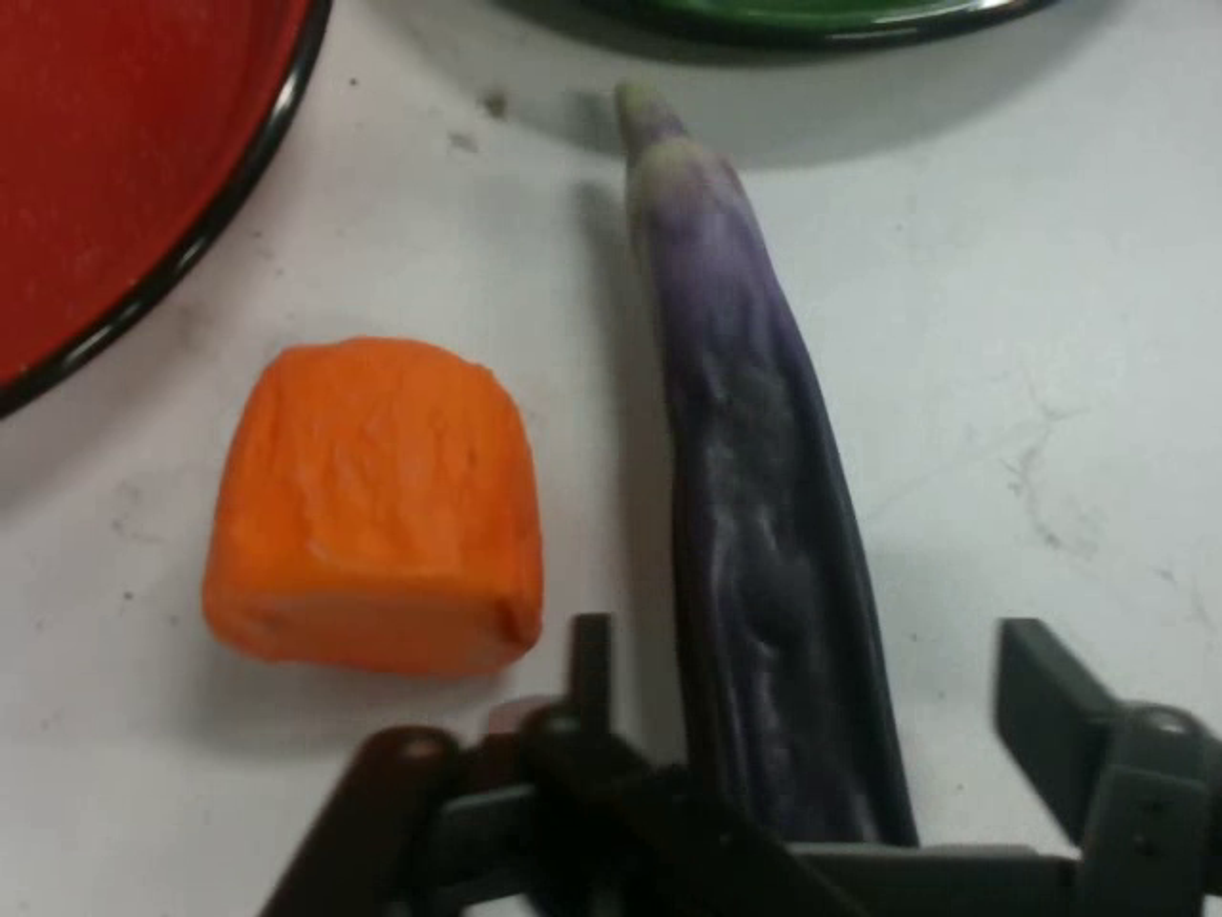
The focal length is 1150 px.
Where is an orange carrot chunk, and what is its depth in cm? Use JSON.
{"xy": [371, 509], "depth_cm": 19.1}
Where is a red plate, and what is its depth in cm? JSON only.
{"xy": [115, 170], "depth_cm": 26.2}
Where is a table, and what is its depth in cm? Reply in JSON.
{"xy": [1072, 323], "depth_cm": 24.8}
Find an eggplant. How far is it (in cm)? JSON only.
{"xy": [749, 461], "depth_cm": 21.1}
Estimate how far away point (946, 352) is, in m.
0.25
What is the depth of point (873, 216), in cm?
25.6
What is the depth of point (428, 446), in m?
0.20
